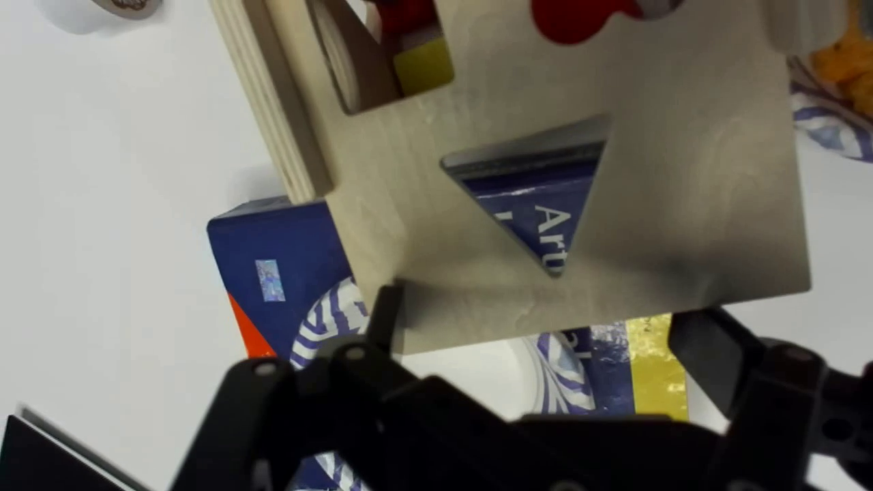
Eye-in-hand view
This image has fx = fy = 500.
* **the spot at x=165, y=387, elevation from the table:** 0 centimeters
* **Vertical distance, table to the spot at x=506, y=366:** 5 centimeters
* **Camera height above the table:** 27 centimeters
